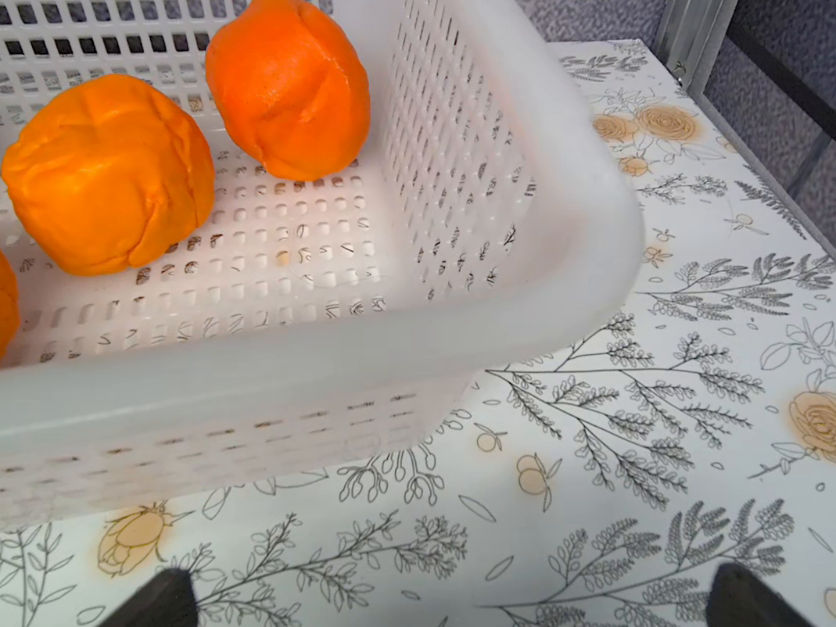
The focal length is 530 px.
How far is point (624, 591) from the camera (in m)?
0.161
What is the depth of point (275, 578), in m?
0.158
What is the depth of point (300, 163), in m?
0.244
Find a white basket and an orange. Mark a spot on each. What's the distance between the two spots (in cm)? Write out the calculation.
White basket: at (461, 251), depth ≈ 17.4 cm
Orange: at (289, 85), depth ≈ 22.4 cm
Offset across the image ≈ 10.0 cm
Depth offset = 22.4 − 17.4 = 5.0 cm
Total distance = √(offset across the image² + depth offset²) = √(10.0² + 5.0²) = 11.2 cm
